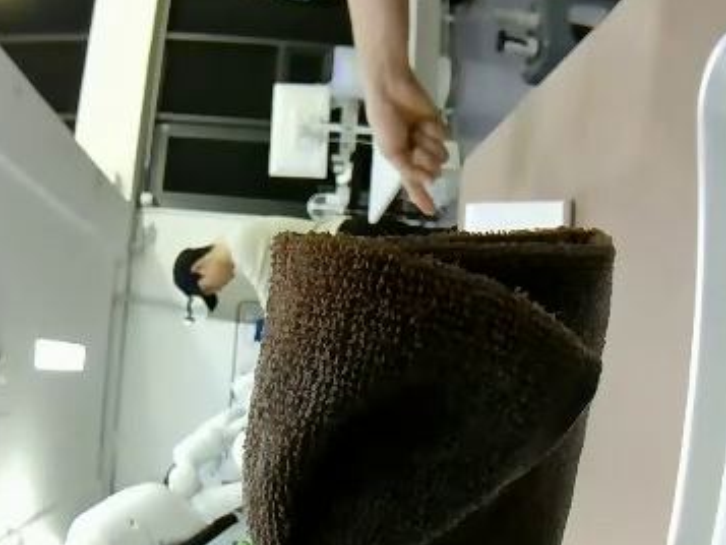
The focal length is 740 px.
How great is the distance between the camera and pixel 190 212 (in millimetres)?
5602

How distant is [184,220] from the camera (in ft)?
18.260

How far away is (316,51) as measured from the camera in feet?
19.037

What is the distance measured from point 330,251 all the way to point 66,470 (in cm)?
502.2

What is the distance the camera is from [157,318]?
5.493m

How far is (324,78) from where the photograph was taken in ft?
19.054

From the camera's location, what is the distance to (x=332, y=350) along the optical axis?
0.390 feet

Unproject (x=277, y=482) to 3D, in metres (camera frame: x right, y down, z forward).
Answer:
(-0.014, 0.035, 0.120)

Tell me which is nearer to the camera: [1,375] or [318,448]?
[318,448]

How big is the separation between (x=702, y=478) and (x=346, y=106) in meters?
5.256

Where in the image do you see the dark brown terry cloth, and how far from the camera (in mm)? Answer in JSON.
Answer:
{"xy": [424, 413], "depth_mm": 120}

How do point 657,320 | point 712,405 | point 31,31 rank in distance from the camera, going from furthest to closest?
point 31,31, point 657,320, point 712,405

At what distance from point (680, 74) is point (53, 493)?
15.163 feet

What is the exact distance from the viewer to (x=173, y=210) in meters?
5.571

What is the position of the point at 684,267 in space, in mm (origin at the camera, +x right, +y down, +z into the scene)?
(230, -9, 502)

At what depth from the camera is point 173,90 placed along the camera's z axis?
5.656 metres

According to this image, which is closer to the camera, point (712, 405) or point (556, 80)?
point (712, 405)

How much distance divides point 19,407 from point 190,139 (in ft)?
8.785
